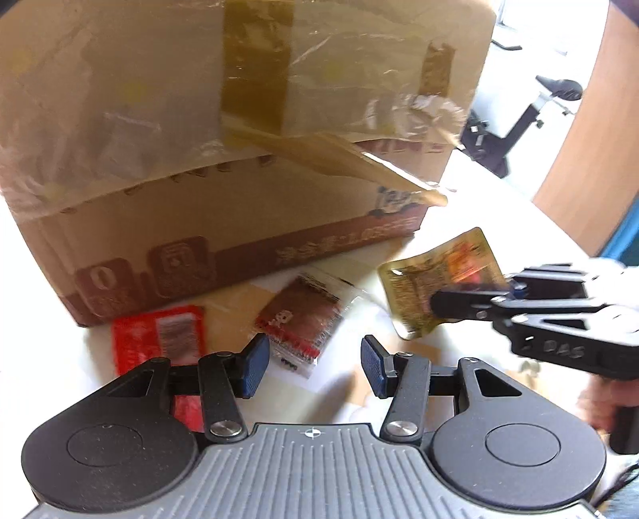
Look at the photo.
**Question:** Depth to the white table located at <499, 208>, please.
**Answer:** 13.8 inches

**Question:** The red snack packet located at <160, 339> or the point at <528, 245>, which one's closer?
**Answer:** the red snack packet located at <160, 339>

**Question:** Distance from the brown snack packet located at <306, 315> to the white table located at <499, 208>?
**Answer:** 13.0 inches

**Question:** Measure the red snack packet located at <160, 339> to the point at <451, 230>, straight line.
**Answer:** 10.9 inches

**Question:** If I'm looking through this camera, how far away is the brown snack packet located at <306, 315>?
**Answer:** 7.4 inches

